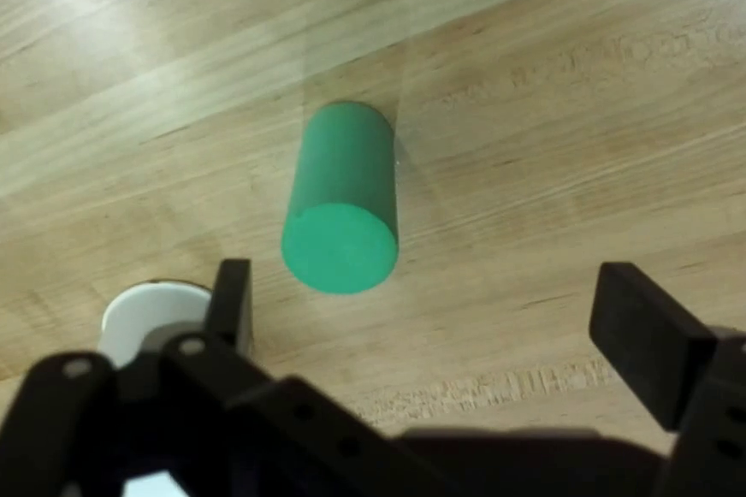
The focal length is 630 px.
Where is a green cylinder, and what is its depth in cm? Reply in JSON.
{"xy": [342, 207], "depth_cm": 19.0}
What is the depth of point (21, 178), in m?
0.299
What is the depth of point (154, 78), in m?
0.264
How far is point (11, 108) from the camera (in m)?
0.278
